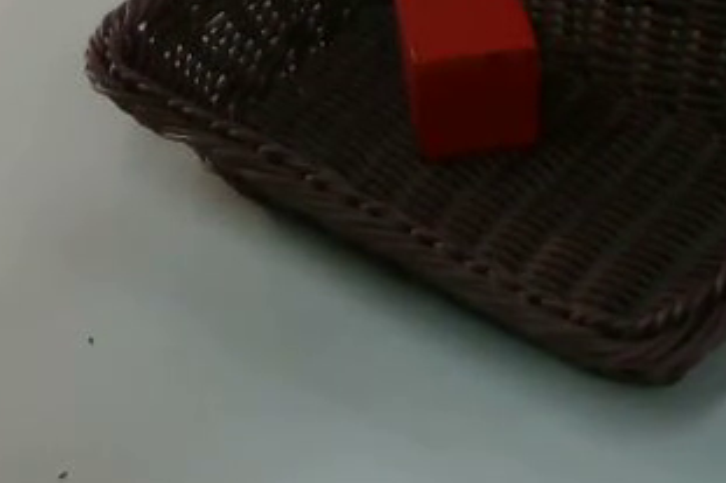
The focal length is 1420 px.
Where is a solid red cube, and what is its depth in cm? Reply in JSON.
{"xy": [472, 66], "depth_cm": 54.5}
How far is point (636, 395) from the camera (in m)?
0.51
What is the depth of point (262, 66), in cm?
61.9
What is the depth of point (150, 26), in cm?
58.0
